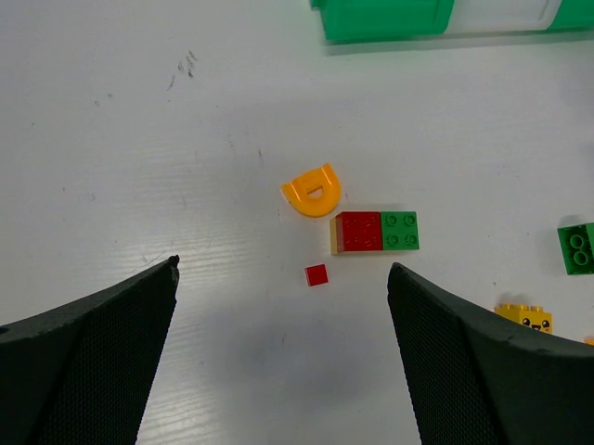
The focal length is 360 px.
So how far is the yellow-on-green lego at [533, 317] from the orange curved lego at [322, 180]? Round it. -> Somewhere around 22 centimeters.
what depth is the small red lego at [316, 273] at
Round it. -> It's about 31 centimeters away.
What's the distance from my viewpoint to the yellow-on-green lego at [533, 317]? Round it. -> Maybe 31 centimeters.
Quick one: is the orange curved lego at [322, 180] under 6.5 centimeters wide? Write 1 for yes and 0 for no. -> 1
